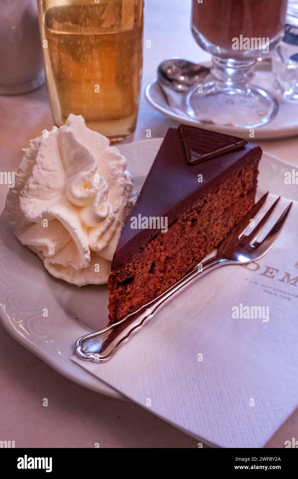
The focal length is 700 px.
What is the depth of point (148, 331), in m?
0.32
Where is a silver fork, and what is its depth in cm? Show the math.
Position in the image: (223, 256)
Edges: (81, 358), (291, 203)
Span in pixels = sqrt((291 - 81)**2 + (358 - 203)**2) = 261 px
Physical span ~ 12.7 cm
Depth = focal length * physical span / span in pixels = 700 * 12.7 / 261 = 34.1 cm
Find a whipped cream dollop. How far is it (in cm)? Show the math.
Position in the image: (72, 202)
Edges: (68, 117), (75, 284)
Span in pixels = sqrt((75 - 68)**2 + (284 - 117)**2) = 167 px
Physical span ~ 8.2 cm
Depth = focal length * physical span / span in pixels = 700 * 8.2 / 167 = 34.4 cm
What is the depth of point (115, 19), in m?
0.39
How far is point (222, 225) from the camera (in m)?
0.39
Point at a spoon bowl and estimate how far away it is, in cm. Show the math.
Position in the image: (181, 74)
Edges: (157, 73), (207, 74)
Span in pixels = sqrt((207 - 157)**2 + (74 - 73)**2) = 50 px
Physical span ~ 3.5 cm
Depth = focal length * physical span / span in pixels = 700 * 3.5 / 50 = 49.0 cm
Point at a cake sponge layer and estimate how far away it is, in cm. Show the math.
Position in the image: (182, 242)
Edges: (109, 311), (260, 155)
Span in pixels = sqrt((260 - 109)**2 + (311 - 155)**2) = 217 px
Physical span ~ 11.3 cm
Depth = focal length * physical span / span in pixels = 700 * 11.3 / 217 = 36.5 cm
